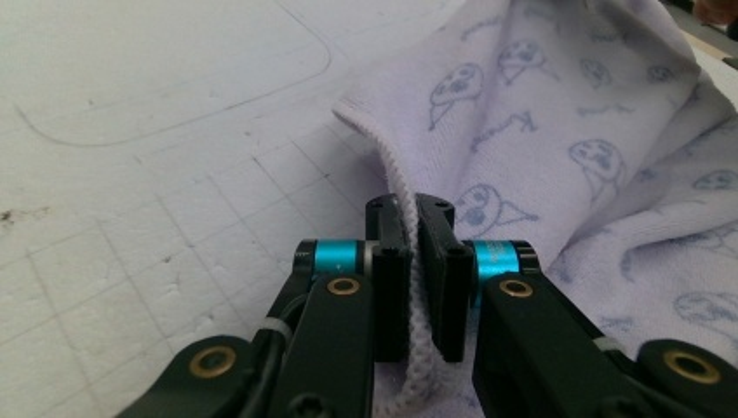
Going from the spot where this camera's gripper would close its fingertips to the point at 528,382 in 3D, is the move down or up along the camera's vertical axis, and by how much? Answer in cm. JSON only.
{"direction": "down", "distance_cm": 1.8}

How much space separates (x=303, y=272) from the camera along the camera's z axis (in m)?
0.08

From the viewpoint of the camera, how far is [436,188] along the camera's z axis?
12.4cm

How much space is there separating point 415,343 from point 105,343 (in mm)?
88

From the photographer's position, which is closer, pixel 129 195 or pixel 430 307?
pixel 430 307

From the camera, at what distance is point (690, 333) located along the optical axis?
14.1 centimetres

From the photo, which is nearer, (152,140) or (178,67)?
(152,140)

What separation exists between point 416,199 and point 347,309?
47 mm

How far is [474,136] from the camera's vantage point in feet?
0.48

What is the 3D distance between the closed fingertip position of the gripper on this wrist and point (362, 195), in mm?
48

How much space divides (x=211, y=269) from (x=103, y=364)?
0.04m

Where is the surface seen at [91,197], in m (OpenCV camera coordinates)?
(-0.098, -0.004, 0.132)

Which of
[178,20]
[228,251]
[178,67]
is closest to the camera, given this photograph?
[228,251]

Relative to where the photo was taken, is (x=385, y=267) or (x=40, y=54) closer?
(x=385, y=267)

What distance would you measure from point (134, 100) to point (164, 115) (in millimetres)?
16

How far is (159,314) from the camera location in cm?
11.4

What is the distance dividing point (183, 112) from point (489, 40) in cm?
13.7

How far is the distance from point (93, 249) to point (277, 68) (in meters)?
0.12

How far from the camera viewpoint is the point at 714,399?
0.160 ft

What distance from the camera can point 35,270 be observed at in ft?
0.37

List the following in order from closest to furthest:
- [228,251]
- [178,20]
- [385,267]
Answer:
[385,267] → [228,251] → [178,20]

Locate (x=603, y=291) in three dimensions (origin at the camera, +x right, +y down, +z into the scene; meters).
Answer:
(0.091, 0.032, 0.146)

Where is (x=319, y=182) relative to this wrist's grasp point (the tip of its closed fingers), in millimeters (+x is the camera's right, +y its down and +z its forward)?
(-30, -19, 45)

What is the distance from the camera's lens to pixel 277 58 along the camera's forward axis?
0.20 meters

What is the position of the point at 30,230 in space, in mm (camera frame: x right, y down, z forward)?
(-109, 7, 121)

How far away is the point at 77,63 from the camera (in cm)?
17.0

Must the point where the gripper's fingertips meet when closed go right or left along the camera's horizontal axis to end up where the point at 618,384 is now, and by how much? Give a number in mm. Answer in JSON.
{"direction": "right", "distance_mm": 23}
